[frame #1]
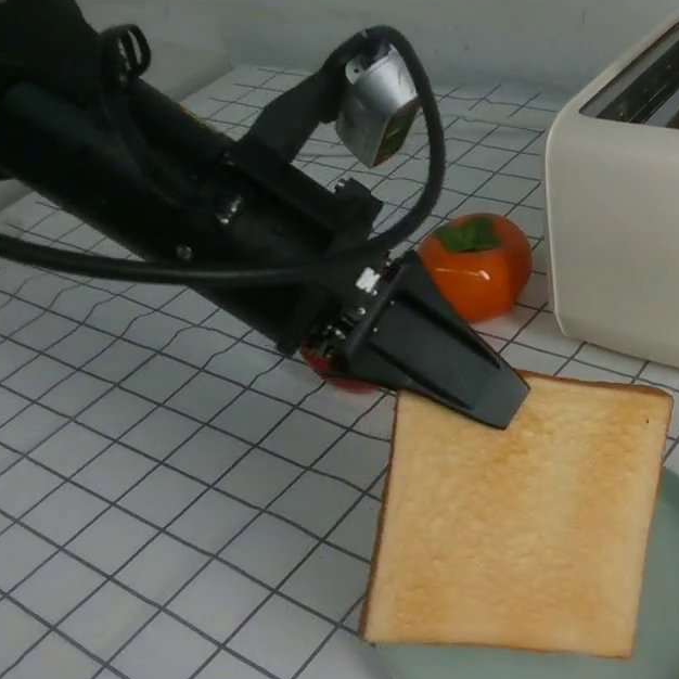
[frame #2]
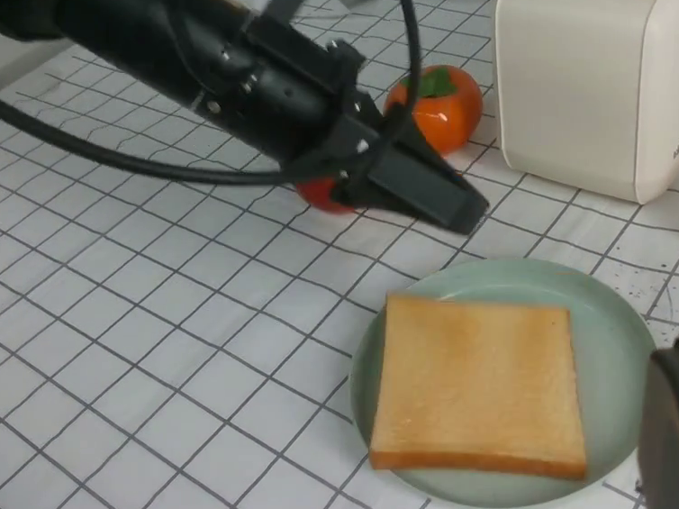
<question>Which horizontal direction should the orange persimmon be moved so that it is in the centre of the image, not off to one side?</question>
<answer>left</answer>
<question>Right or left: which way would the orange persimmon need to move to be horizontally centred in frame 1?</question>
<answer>left</answer>
